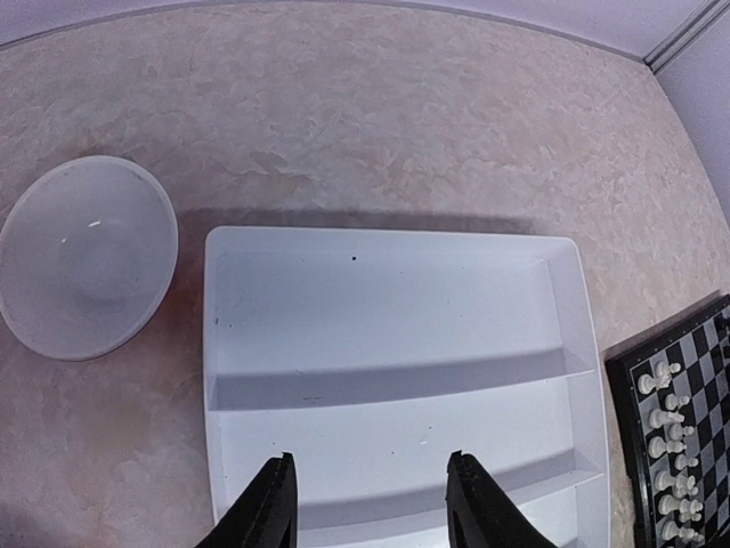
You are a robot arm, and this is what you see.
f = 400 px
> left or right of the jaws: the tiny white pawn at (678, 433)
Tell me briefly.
Should be right.
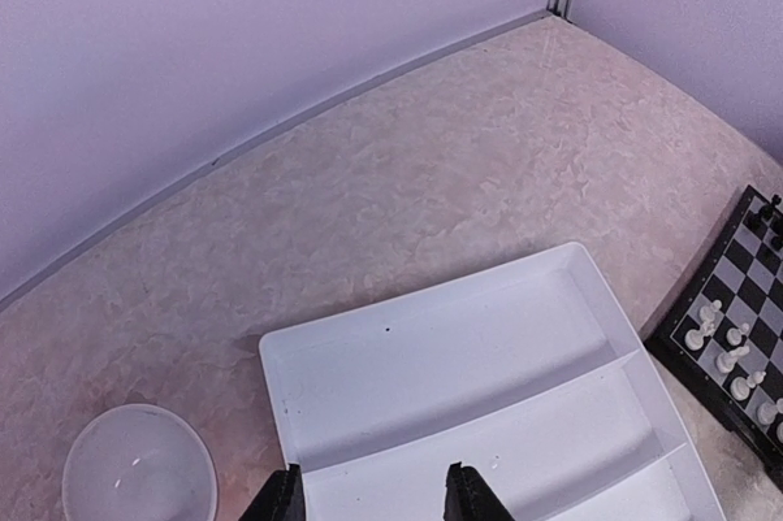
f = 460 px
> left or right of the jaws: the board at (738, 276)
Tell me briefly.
Should be right.
